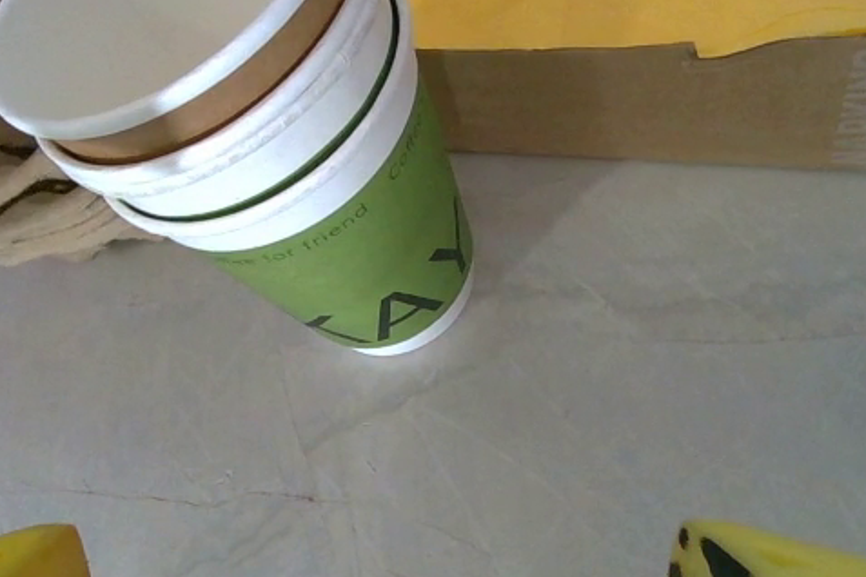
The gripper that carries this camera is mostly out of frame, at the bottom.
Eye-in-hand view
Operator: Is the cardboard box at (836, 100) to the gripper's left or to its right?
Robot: Right.
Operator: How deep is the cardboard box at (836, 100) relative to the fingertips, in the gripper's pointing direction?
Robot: Approximately 4.9 inches.
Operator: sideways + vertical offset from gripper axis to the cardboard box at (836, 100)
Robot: Right by 4.9 inches and up by 1.4 inches.
